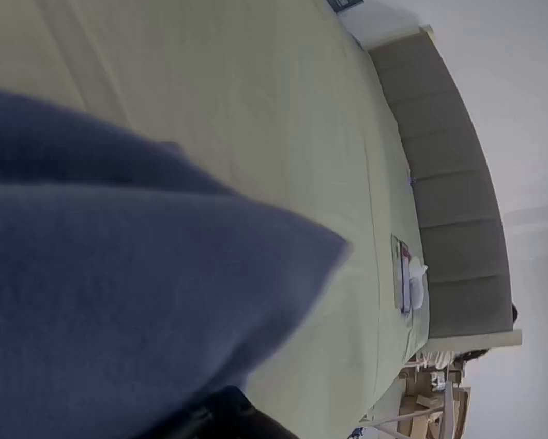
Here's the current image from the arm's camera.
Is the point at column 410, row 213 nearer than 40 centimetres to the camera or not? No
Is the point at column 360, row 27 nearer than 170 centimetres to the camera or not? Yes
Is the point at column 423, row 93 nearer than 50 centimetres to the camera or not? No
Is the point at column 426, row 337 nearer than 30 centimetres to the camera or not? No
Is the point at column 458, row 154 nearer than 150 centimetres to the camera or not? Yes
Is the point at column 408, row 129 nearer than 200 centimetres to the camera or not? Yes
